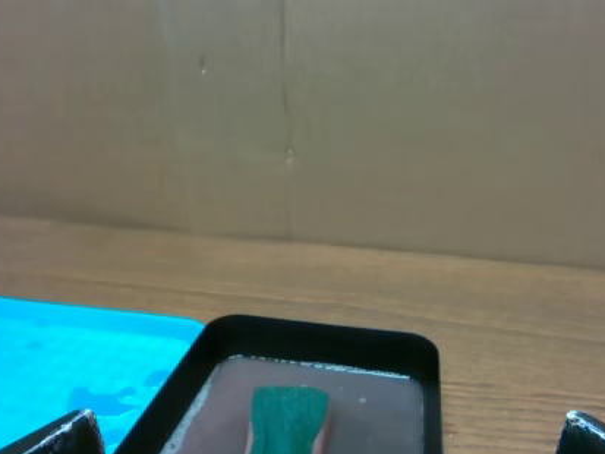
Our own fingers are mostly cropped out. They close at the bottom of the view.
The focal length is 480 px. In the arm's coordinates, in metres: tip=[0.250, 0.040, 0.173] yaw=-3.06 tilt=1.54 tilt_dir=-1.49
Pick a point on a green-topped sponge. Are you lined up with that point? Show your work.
Green-topped sponge: pixel (280, 448)
Going straight down, the gripper lands: below the picture
Gap right in the picture ≈ -0.027 m
Gap up in the picture ≈ 0.140 m
Picture right, in the arm's axes = (cos(yaw), sin(yaw)) = (cos(-3.06), sin(-3.06)) = (-0.997, -0.082)
Picture up, in the arm's axes = (-sin(yaw), cos(yaw)) = (0.082, -0.997)
Move = gap right · picture right + gap up · picture up = -0.027 · (-0.997, -0.082) + 0.140 · (0.082, -0.997) = (0.038, -0.137) m
Target = tip + move = (0.250, 0.040) + (0.038, -0.137) = (0.288, -0.097) m
Distance to move = √(0.038² + (-0.137)²) = 0.142 m
Lined up (within 0.02 m)? 0.142 ≥ 0.02, so no
